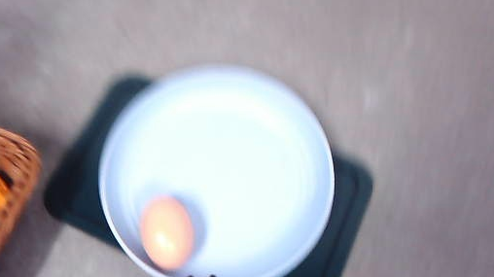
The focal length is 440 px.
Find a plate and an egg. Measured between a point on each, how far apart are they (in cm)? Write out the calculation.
Plate: at (218, 138), depth ≈ 40.9 cm
Egg: at (166, 228), depth ≈ 34.5 cm
Offset across the image ≈ 8.9 cm
Depth offset = 40.9 - 34.5 = 6.4 cm
Total distance = sqrt(offset across the image^2 + depth offset^2) = sqrt(8.9^2 + 6.4^2) = 11.0 cm
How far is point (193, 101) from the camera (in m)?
0.413
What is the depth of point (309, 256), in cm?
37.0
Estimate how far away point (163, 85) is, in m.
0.406
